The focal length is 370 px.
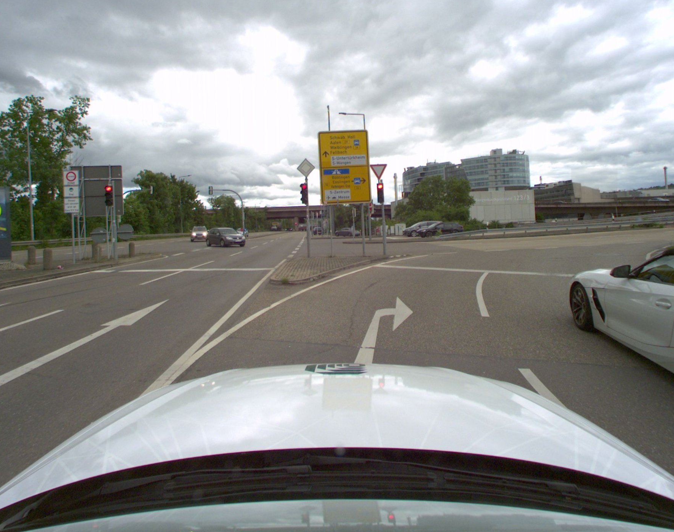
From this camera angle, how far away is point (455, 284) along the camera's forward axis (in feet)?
30.3

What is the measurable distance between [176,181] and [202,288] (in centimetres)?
6461

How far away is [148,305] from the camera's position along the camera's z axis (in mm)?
7331

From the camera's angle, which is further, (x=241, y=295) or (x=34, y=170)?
(x=34, y=170)

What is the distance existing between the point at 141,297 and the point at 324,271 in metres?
4.98

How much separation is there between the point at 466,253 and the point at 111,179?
1715 centimetres

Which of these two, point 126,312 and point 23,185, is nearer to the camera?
point 126,312

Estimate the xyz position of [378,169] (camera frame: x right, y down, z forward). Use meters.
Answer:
(1.95, -4.51, 16.98)

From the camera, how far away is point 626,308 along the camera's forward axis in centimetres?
413

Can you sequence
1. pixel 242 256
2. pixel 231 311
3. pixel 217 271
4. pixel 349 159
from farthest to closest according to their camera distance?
pixel 242 256 > pixel 349 159 > pixel 217 271 > pixel 231 311

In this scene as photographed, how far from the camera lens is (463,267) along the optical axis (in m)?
12.2

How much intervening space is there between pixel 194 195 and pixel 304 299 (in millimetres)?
69595

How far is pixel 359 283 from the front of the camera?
9663mm

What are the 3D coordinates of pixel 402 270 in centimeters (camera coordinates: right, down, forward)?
(206, 11, 1185)

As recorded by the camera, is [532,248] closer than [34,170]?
Yes

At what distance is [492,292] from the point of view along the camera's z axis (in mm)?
8165

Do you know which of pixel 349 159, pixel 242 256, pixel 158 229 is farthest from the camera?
pixel 158 229

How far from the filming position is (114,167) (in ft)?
55.1

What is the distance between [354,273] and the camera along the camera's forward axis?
11455 millimetres

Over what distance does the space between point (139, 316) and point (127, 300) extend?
188 cm

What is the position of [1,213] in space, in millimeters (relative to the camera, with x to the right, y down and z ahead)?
(-11954, -1868, 12756)

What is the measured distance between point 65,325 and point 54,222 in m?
34.8

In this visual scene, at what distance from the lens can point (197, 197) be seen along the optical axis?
2864 inches
